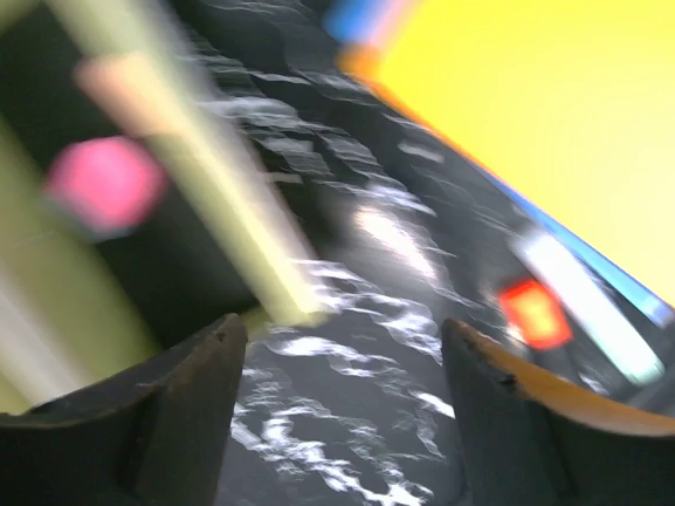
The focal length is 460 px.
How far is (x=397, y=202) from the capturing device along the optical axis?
287mm

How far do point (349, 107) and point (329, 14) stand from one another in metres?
0.051

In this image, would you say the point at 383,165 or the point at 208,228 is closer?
the point at 383,165

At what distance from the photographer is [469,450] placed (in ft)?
0.370

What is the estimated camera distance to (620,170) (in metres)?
0.246

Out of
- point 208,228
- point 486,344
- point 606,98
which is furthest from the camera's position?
point 208,228

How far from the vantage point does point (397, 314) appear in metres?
0.310

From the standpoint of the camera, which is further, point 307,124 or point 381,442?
point 381,442

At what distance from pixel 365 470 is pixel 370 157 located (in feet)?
0.796

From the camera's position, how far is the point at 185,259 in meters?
0.320

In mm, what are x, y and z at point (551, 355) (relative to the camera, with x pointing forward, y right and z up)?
(287, 138, -66)

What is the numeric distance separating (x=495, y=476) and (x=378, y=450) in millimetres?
276

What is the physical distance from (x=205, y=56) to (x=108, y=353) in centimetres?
19.0

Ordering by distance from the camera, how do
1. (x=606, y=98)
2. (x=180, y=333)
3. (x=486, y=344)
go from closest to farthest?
(x=486, y=344) → (x=606, y=98) → (x=180, y=333)

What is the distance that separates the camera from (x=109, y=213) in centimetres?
27.4

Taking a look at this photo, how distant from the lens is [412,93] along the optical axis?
26.0cm

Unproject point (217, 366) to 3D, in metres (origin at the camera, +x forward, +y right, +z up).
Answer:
(0.114, -0.030, -0.028)

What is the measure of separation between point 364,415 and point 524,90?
24.4 centimetres

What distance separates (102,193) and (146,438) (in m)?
0.232

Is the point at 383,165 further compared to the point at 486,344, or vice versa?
the point at 383,165

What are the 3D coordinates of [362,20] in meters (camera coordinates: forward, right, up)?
(0.257, 0.014, 0.130)

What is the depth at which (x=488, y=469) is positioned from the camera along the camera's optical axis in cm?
9.8

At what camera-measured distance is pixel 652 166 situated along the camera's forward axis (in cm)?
24.2
